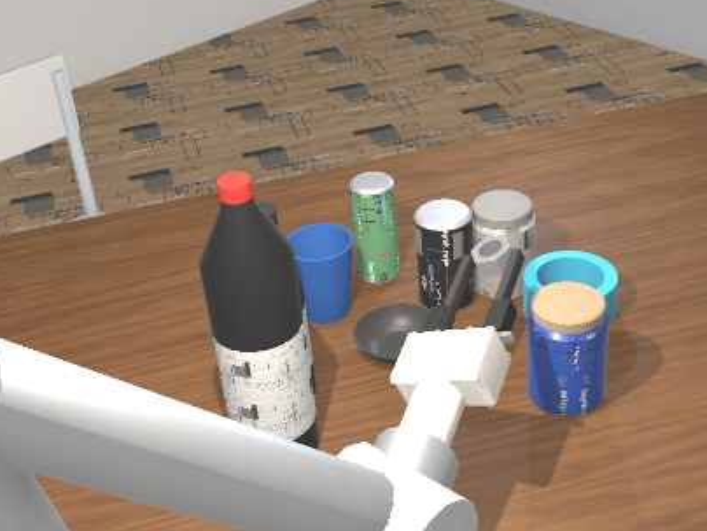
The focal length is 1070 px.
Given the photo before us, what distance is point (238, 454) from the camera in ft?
2.366

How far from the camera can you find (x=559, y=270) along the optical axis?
4.155 ft

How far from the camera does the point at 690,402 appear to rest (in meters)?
1.104

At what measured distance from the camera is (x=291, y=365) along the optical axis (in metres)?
1.003

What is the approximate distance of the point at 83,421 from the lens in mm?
645

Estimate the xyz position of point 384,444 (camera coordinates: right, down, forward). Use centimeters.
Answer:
(2.5, 14.6, 87.9)

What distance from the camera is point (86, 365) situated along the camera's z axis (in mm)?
1239

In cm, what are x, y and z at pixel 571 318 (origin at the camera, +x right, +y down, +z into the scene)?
(21.0, 5.1, 103.9)

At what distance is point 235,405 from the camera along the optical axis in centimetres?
102.7

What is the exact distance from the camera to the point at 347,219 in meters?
1.464

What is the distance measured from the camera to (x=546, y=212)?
56.50 inches
